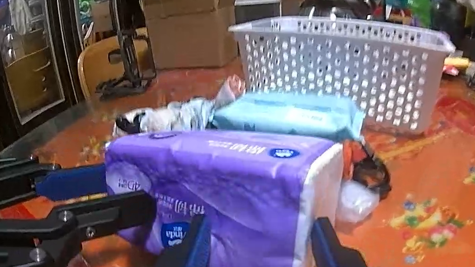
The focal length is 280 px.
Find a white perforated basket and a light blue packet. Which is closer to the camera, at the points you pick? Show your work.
White perforated basket: at (389, 68), depth ≈ 28.5 cm
Light blue packet: at (332, 117), depth ≈ 25.7 cm
Comparison: 25.7 < 28.5
Closer to the camera: light blue packet
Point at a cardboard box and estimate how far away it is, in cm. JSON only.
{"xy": [187, 22], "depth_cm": 59.6}
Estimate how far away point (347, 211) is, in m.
0.206
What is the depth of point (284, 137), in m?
0.142
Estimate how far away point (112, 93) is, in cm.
52.4
